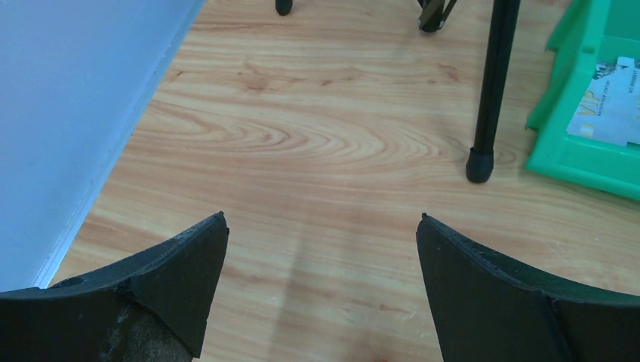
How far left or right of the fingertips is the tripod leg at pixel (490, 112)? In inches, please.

right by 4.2 inches

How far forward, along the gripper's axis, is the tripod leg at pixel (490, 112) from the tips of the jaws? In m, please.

0.086 metres

